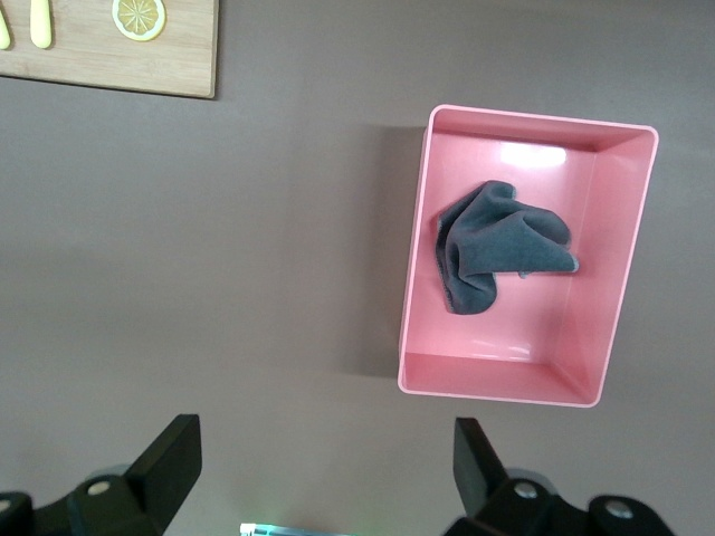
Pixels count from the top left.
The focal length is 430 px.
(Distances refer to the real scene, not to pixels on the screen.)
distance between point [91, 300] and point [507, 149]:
59 centimeters.
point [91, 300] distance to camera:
59 centimeters.
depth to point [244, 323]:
59 centimeters.
